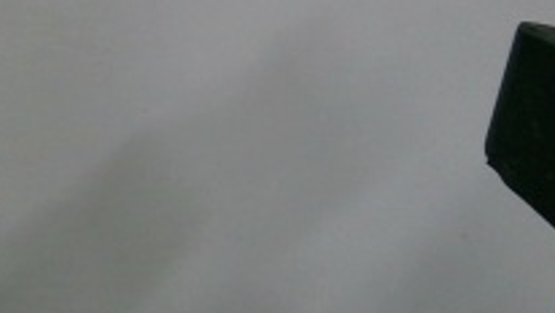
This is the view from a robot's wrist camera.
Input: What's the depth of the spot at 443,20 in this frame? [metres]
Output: The camera is 0.175 metres from the spot at 443,20.
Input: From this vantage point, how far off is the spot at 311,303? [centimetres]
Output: That's 14.3 centimetres.
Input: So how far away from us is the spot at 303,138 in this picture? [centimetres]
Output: About 15.5 centimetres from the camera.
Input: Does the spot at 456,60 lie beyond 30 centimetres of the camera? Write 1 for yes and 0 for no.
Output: 0
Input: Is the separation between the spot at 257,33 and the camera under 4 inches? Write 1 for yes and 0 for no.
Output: 0
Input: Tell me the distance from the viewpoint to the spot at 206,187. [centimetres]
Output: It's about 14.5 centimetres away.
